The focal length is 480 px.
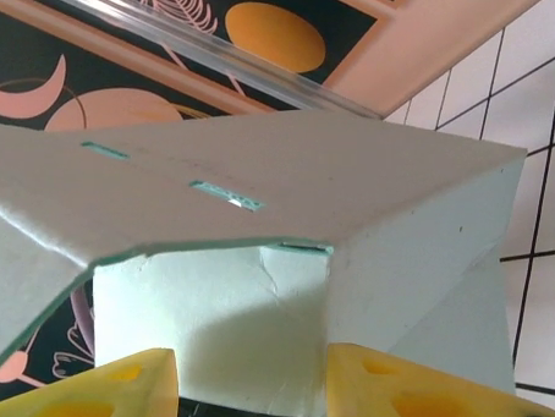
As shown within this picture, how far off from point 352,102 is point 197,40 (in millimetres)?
306

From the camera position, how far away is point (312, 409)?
0.098m

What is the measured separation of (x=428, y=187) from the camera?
0.130 meters

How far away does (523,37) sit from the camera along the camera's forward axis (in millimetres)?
532

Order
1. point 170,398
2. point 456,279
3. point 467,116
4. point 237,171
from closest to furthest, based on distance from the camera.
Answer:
point 170,398
point 237,171
point 456,279
point 467,116

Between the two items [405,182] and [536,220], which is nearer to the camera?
[405,182]

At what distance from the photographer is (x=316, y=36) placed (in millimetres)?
763

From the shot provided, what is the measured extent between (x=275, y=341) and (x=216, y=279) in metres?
0.017

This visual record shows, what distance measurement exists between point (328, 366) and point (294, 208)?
31mm

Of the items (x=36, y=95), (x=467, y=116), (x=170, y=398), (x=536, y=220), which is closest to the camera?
(x=170, y=398)

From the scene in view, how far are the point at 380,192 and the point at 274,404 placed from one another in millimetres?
55

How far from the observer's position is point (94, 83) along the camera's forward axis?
809 mm

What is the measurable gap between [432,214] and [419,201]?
0.010 m

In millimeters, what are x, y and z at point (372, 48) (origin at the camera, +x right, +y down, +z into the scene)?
(145, -246, 746)

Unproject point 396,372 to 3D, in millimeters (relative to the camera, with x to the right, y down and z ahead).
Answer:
(19, 26, 79)

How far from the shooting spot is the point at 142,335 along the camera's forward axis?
0.376 ft

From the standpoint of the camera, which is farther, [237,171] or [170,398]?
[237,171]

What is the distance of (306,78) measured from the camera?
88.1 cm

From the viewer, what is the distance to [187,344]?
0.353ft

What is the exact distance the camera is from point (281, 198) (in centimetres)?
10.5

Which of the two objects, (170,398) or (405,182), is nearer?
(170,398)

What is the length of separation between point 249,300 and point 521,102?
48.1cm

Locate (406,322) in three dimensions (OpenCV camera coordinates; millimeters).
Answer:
(36, 32, 139)
